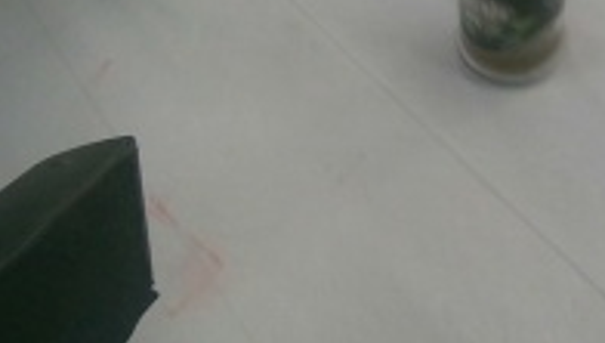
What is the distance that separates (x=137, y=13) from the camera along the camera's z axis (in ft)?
1.02

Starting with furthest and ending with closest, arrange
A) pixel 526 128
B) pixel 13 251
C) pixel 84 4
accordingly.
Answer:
1. pixel 84 4
2. pixel 526 128
3. pixel 13 251

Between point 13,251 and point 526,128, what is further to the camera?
point 526,128

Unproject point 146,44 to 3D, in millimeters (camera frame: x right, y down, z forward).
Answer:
(-66, -55, 299)

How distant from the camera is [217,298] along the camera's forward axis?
0.23 metres

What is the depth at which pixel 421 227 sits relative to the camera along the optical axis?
0.22 m

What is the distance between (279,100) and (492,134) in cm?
8.4

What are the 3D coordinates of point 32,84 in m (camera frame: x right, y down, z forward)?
(-0.113, -0.037, 0.303)

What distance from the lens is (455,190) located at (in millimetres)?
228

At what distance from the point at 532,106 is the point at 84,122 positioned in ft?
0.58

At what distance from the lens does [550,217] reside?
0.21 metres

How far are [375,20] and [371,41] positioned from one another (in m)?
0.01

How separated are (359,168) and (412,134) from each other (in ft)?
0.08

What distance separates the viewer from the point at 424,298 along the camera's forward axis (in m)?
0.21

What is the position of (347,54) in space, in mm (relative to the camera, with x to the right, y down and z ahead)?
(19, -48, 270)

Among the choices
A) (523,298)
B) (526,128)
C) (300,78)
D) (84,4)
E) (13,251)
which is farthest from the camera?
(84,4)

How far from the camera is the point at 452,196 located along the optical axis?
22.7cm

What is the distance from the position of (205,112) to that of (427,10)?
0.325 feet

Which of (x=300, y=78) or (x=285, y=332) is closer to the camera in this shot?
(x=285, y=332)

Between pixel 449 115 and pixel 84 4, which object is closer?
pixel 449 115

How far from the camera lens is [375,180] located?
0.780 ft

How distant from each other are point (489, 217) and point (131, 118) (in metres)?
0.15

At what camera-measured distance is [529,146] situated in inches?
9.00
